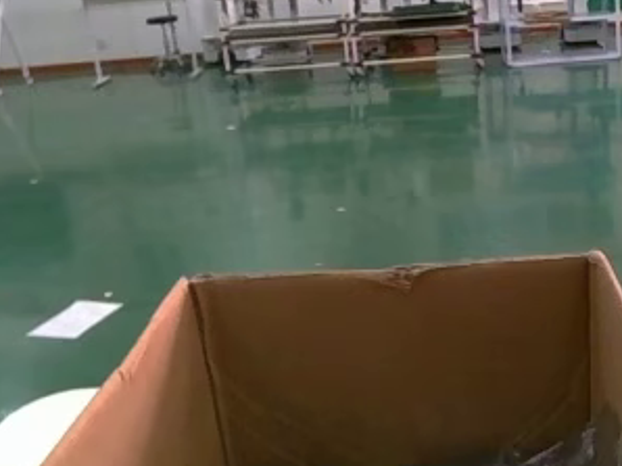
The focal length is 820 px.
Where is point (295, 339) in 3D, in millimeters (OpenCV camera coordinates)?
(-8, 63, 493)

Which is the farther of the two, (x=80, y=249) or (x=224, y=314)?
(x=80, y=249)

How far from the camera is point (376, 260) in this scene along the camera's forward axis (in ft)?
9.516

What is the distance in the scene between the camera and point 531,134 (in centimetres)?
414.6

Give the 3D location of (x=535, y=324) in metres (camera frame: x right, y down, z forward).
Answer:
(0.131, 0.054, 0.466)

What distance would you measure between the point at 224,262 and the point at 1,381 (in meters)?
0.868

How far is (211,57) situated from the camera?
6.527 m

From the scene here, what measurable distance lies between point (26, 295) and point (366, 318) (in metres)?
2.722

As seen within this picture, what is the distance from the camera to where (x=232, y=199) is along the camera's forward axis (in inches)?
146.26

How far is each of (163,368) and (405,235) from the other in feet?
8.767

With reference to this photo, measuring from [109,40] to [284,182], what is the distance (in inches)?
132.16

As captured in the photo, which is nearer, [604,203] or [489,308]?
[489,308]

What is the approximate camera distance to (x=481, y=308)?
46.7 cm

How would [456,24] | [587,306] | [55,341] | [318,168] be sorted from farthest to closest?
1. [456,24]
2. [318,168]
3. [55,341]
4. [587,306]

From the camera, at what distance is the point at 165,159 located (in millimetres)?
4436

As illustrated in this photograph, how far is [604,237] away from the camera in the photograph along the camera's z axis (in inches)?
113.11

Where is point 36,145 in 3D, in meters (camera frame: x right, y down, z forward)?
(-1.551, -0.505, 4.990)

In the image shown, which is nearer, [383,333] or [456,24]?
[383,333]

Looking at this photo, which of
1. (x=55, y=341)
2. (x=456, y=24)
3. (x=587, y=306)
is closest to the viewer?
(x=587, y=306)

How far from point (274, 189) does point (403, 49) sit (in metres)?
2.744

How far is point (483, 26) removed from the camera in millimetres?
6012

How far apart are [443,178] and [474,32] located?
2620 mm

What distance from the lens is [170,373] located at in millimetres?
455
